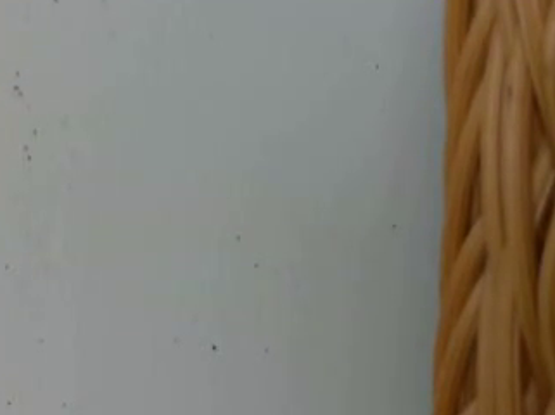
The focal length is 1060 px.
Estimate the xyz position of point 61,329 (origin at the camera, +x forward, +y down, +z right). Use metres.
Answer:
(0.188, 0.022, -0.039)

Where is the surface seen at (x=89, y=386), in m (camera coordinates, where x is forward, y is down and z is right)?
(0.192, 0.033, -0.035)

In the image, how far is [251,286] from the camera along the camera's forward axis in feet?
0.693

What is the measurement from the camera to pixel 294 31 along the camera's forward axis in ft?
0.696

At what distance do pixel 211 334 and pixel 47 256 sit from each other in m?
0.039

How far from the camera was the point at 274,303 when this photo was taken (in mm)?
215

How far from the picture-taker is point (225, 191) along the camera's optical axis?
206mm

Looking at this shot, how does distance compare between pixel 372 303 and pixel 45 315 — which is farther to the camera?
pixel 372 303

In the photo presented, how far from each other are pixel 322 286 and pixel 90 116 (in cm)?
6.3

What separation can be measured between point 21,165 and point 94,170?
1.4 cm

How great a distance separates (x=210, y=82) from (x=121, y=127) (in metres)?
0.020

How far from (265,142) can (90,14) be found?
0.043 metres

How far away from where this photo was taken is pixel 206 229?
20.4cm

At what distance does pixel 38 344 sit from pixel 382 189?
0.082 metres

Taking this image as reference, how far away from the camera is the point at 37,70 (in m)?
0.182

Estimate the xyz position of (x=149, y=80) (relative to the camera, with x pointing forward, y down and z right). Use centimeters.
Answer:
(19.5, -2.3, -2.3)

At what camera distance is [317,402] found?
0.732 ft

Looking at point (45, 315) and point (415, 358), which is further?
point (415, 358)

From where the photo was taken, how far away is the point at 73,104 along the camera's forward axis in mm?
187

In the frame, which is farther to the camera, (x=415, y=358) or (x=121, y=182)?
(x=415, y=358)

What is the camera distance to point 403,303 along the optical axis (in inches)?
9.21
